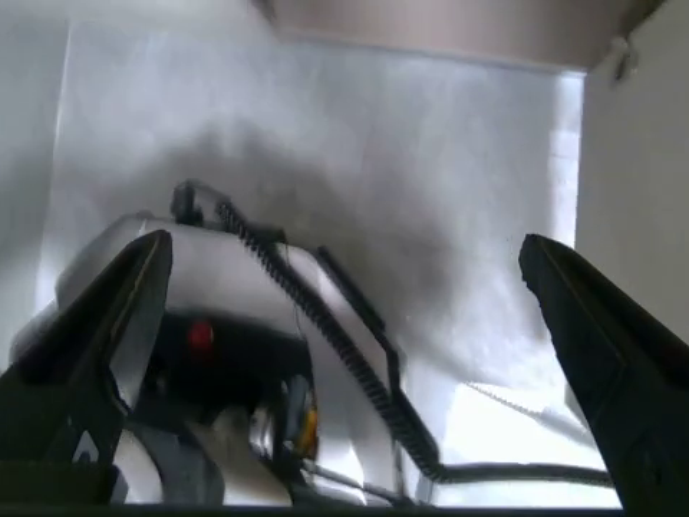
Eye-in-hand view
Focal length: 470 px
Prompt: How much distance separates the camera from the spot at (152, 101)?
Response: 0.784 meters

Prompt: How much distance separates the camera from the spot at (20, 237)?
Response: 0.821 meters

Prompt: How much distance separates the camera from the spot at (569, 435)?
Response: 0.721 meters

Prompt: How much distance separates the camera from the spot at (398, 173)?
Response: 0.723 meters

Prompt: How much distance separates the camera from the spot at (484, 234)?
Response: 0.711 meters

